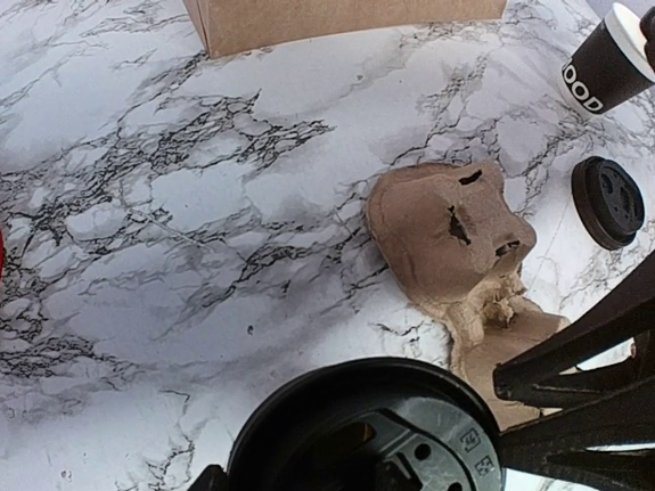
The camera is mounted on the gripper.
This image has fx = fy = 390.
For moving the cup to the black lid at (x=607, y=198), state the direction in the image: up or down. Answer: down
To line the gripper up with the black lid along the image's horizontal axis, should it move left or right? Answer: right
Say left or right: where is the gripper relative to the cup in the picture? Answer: left
